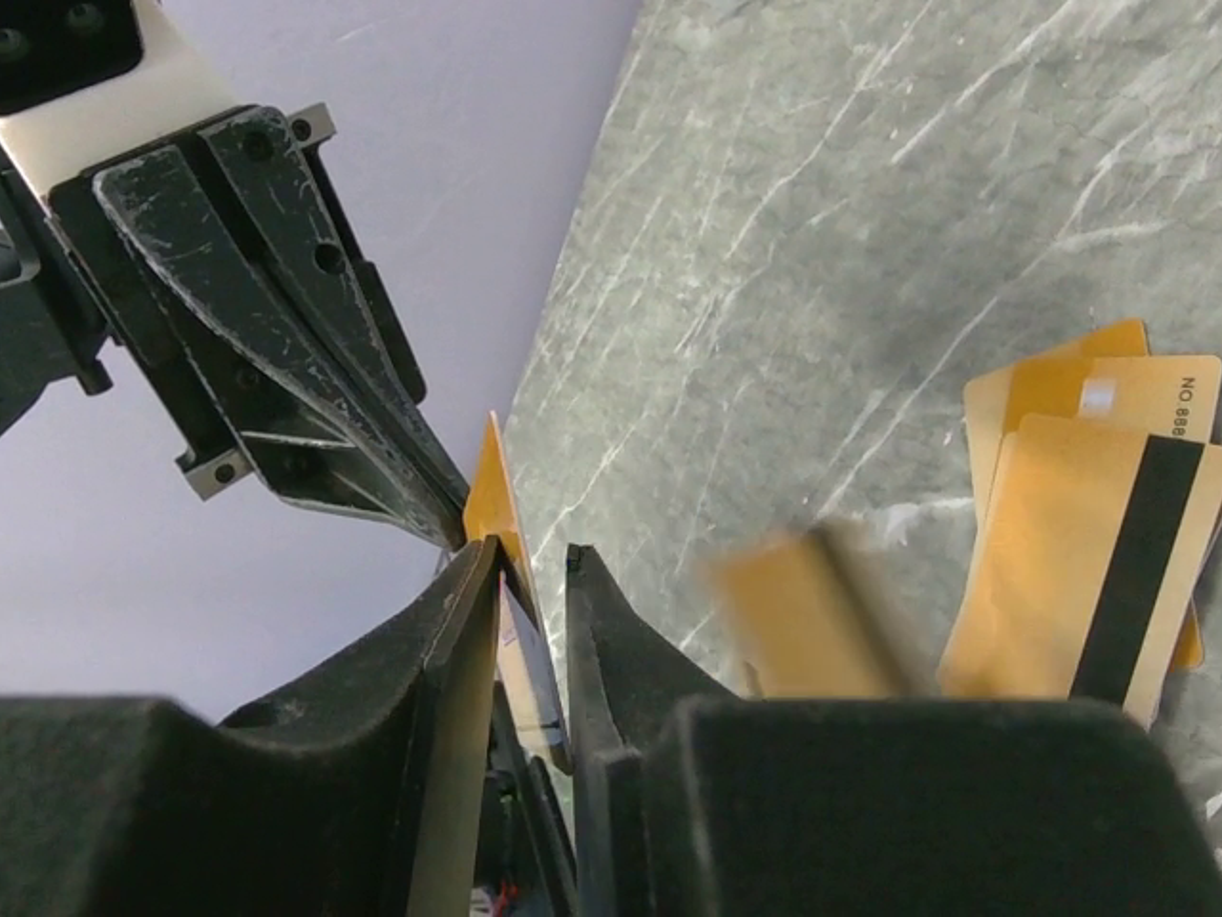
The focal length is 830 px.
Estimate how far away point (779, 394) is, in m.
0.338
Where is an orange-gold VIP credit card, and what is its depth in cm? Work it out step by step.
Location: (1112, 491)
Opposite edges: (979, 540), (1189, 600)
Apparent size = √((1189 - 979)² + (600 - 540)²) = 218 px
Real size ≈ 5.3 cm
Distance from the camera = focal length · real size / apparent size = 830 · 5.3 / 218 = 20.2 cm
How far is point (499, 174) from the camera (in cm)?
59.3
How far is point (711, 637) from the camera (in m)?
0.355
